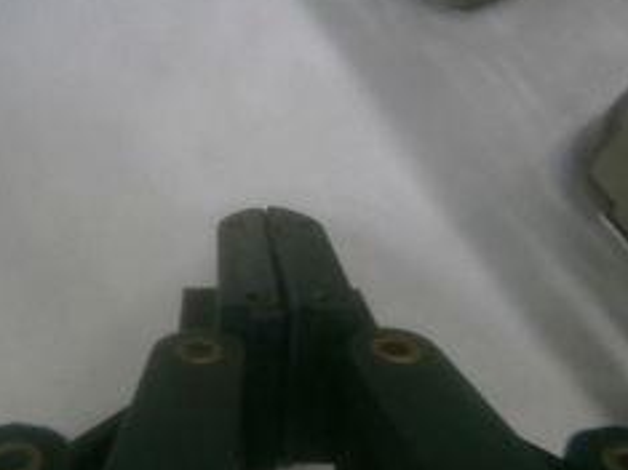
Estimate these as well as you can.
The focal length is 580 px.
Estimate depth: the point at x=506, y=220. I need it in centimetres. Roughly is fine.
Around 12 centimetres
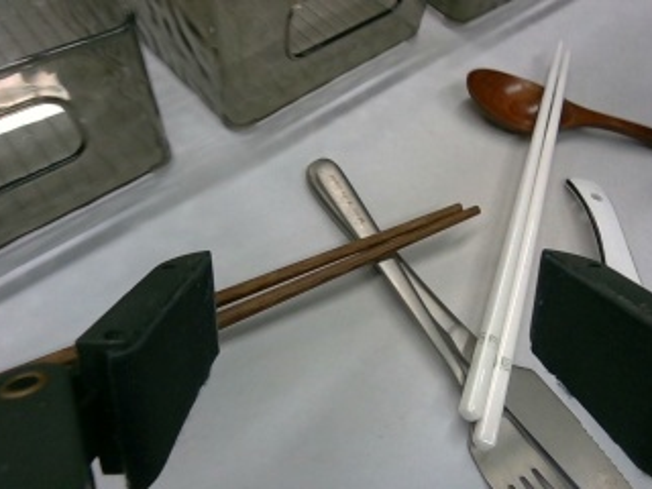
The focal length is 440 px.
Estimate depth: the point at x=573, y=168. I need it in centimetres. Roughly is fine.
Around 25 centimetres
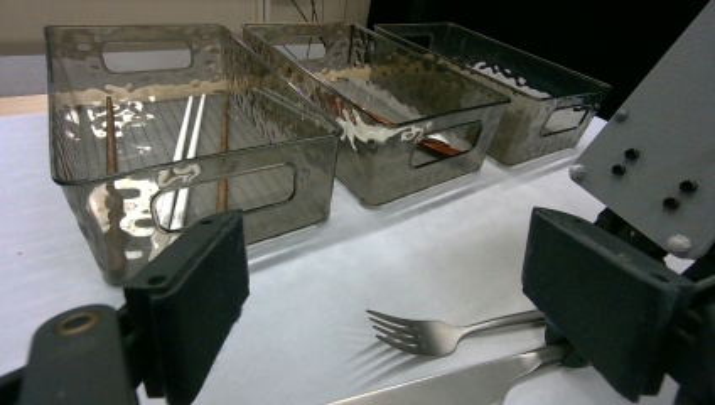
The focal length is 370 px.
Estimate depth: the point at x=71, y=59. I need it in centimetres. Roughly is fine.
Around 34 centimetres
